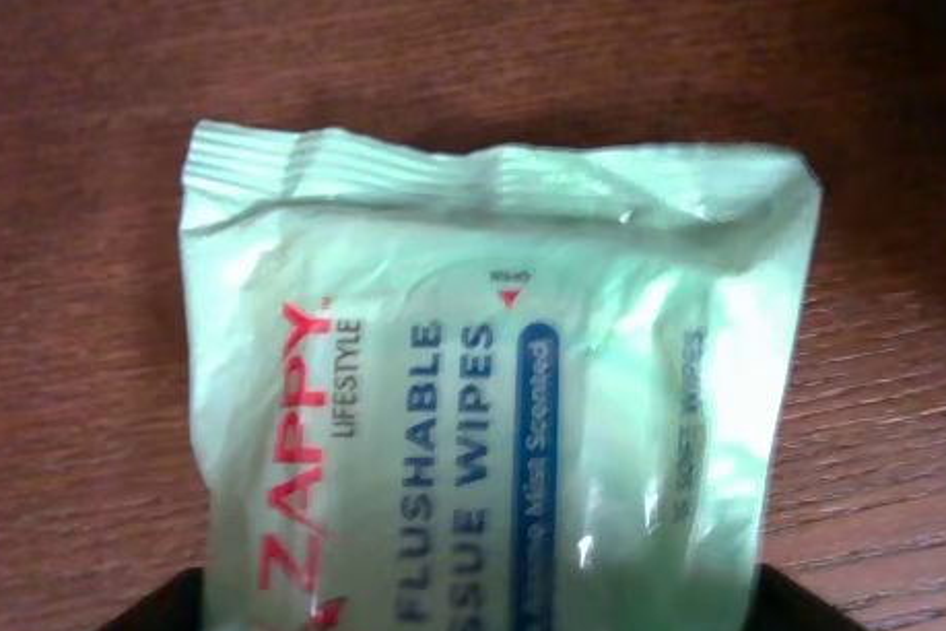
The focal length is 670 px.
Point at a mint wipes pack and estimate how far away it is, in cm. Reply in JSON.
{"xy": [491, 322], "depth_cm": 7.7}
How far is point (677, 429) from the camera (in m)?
0.078
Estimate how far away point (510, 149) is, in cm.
9.8
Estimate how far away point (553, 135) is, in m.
0.109
